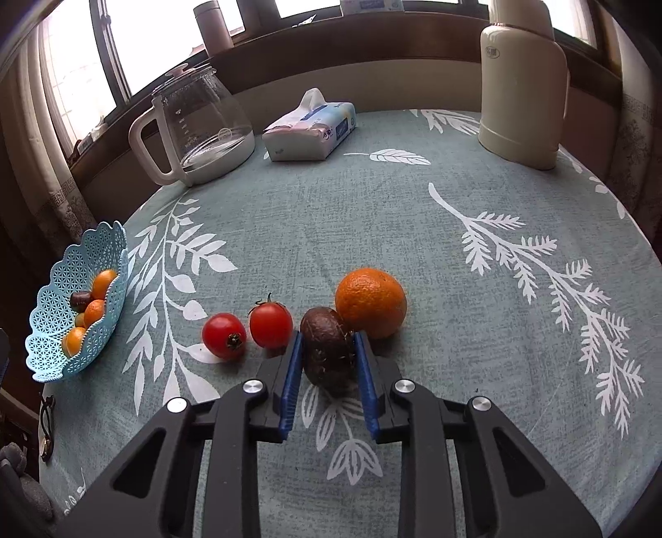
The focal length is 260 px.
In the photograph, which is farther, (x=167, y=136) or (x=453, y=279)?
(x=167, y=136)

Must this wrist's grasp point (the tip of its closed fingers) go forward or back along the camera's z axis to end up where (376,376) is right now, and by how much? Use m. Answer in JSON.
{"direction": "back", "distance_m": 0.047}

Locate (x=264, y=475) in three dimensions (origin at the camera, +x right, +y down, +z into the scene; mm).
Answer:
(-35, 108, 101)

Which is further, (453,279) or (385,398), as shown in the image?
(453,279)

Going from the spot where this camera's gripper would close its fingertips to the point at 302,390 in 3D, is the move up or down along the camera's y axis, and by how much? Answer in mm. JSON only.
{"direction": "down", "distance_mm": 29}

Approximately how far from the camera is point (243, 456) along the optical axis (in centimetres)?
4.7

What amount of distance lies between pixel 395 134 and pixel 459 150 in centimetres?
10.1

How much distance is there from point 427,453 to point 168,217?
382 millimetres

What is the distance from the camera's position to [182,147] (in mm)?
330

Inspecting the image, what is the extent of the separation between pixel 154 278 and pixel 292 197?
172 mm

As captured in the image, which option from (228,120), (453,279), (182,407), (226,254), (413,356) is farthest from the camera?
(228,120)

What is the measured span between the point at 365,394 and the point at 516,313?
11.6 centimetres

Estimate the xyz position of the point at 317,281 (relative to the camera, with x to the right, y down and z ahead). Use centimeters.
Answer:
(-0.8, 0.6, 18.0)

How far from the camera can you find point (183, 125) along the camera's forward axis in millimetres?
307

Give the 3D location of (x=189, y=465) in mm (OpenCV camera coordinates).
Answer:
(-40, 54, 48)

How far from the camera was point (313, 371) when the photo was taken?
11.4cm

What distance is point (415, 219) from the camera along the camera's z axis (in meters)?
0.20

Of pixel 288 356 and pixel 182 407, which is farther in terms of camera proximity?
pixel 288 356

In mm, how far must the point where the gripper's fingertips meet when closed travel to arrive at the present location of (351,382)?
25

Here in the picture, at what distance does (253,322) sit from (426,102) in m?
0.55

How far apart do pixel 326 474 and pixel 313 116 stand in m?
0.37

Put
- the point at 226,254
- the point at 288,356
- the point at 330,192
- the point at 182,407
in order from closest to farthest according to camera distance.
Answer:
the point at 182,407
the point at 288,356
the point at 226,254
the point at 330,192

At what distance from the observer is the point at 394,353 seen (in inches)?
5.30

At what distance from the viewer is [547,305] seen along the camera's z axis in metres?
0.12

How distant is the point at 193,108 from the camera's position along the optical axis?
295 millimetres

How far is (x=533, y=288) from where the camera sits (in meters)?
0.13

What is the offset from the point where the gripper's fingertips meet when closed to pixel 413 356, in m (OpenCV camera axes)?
(0.045, 0.010, 0.001)
